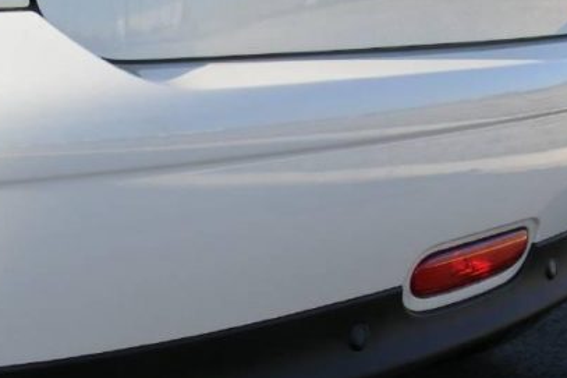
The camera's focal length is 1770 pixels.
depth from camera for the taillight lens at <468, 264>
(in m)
2.03
